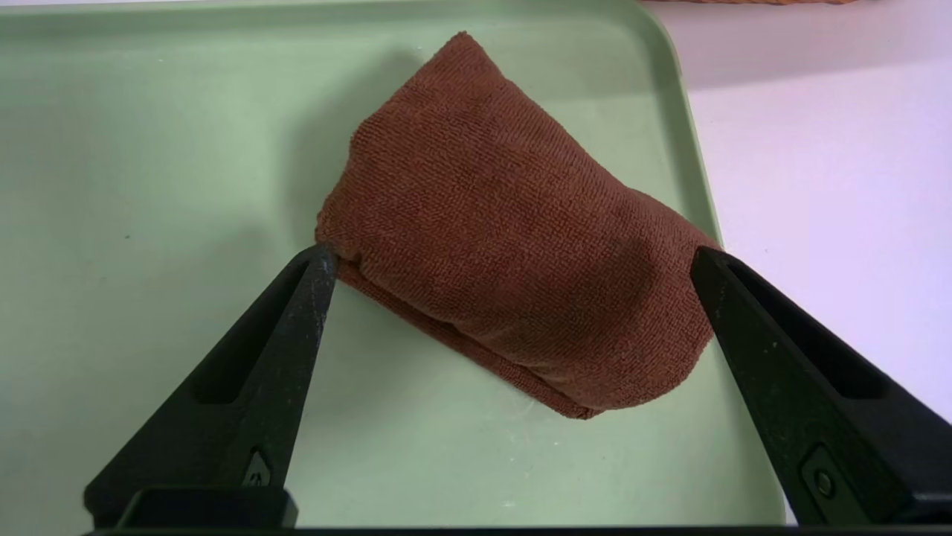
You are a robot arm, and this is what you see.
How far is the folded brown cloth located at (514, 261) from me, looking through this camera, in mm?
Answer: Close to 136mm.
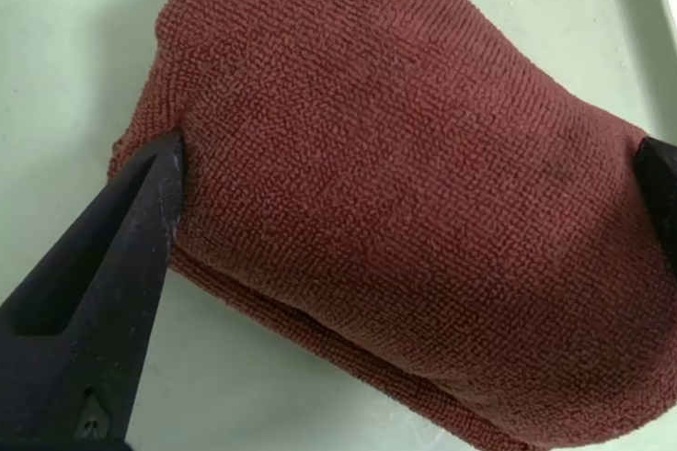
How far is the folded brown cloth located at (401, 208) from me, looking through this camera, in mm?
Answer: Close to 106mm.
